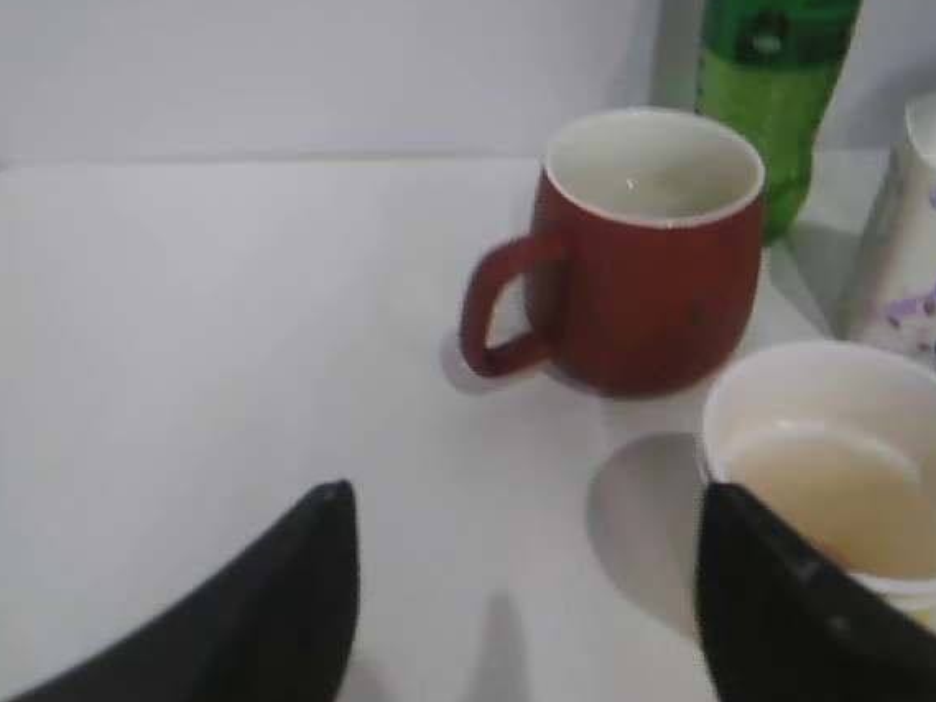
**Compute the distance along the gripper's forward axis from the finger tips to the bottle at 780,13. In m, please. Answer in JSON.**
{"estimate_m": 0.226}

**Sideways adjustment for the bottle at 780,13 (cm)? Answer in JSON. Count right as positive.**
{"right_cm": 9.7}

